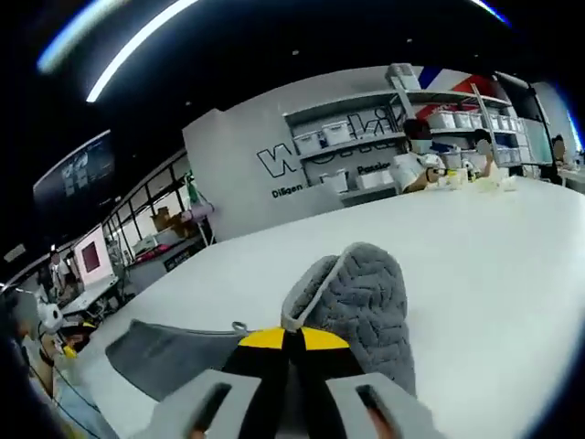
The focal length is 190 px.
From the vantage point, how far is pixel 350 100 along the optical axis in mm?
1797

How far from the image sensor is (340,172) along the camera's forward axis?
2.157 metres

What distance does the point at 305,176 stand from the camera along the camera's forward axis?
8.503 feet

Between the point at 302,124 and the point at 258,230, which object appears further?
the point at 258,230

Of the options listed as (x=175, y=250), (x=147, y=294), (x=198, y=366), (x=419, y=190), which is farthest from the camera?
(x=175, y=250)

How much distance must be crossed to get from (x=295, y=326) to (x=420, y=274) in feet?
0.970

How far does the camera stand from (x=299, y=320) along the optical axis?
0.113m

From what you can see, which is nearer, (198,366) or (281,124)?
(198,366)

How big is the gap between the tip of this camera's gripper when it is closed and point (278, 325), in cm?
20.4

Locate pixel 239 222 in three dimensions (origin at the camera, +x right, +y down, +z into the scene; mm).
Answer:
(-842, -186, 2921)

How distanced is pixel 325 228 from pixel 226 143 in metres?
2.548

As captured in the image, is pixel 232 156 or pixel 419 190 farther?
pixel 232 156

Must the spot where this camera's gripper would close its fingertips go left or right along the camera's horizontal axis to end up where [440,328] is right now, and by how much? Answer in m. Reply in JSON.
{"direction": "right", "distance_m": 0.174}

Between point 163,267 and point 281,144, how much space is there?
2324 mm

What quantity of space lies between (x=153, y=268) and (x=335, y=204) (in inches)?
90.63

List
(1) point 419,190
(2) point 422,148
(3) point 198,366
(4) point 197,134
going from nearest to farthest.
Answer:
(3) point 198,366, (1) point 419,190, (2) point 422,148, (4) point 197,134

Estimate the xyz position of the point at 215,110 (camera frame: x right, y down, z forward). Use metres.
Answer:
(-1.266, -2.003, 2.441)

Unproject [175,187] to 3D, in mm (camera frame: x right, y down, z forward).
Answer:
(-2509, -994, 3464)

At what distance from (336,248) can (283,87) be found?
2.908 m

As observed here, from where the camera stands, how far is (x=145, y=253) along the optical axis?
2.080m

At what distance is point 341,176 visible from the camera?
2.158 m

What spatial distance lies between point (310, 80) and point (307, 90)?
7.32 inches

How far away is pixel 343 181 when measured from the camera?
2179 mm

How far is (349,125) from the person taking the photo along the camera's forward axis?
2341 mm

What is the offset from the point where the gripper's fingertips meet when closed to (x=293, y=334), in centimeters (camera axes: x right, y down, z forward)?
(-1.1, 0.5, -2.2)

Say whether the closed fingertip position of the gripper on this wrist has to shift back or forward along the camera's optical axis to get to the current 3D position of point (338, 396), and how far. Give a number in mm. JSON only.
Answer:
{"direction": "back", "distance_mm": 81}

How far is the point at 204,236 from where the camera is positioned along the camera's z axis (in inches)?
103.56
